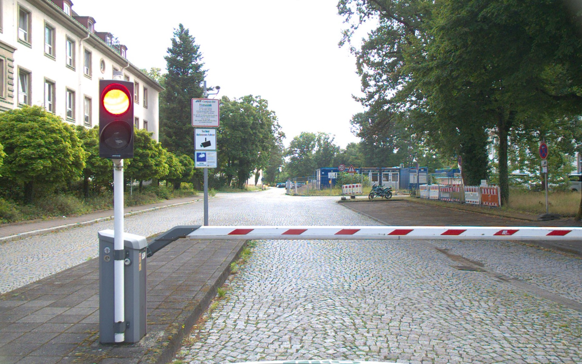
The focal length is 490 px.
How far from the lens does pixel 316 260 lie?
10110 millimetres

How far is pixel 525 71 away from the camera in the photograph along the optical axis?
49.6ft

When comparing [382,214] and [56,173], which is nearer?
[56,173]

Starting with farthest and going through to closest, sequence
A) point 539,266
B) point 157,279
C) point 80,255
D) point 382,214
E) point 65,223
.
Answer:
point 382,214
point 65,223
point 80,255
point 539,266
point 157,279

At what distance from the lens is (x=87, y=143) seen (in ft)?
84.4

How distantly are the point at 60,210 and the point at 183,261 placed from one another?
52.3ft

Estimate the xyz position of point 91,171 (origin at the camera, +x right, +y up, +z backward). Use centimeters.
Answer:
(-1145, 40, -2743)

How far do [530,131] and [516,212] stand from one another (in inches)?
182

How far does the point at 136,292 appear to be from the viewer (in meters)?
4.17

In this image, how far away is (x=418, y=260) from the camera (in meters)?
10.7

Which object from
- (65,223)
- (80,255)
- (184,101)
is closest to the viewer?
(80,255)

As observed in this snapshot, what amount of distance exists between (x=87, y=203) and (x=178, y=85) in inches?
1179

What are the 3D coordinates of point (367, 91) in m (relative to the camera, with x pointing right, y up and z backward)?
(6.14, 7.20, -42.03)

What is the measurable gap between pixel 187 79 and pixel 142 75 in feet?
18.9

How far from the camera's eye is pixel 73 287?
6.42 metres

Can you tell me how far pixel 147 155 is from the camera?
31686 millimetres

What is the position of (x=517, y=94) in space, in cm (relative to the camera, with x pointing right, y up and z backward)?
(772, 279, -1701)

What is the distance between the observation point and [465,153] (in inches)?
1478

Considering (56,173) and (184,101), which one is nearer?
(56,173)

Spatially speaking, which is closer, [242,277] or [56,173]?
[242,277]

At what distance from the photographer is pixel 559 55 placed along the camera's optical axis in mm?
13903

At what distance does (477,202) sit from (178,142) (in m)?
33.8

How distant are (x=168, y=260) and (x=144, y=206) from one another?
78.6 ft
